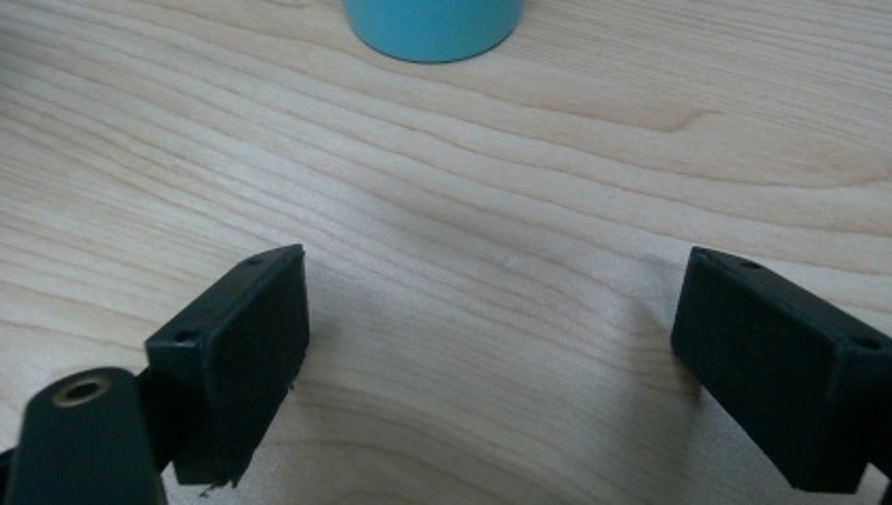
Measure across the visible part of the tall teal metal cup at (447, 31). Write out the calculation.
Physical span ≈ 4.9 cm
Opposite edges: (354, 31), (510, 31)
Apparent span = 510 − 354 = 156 px
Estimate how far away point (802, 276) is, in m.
0.108
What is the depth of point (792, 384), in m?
0.064
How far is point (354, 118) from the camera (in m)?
0.133
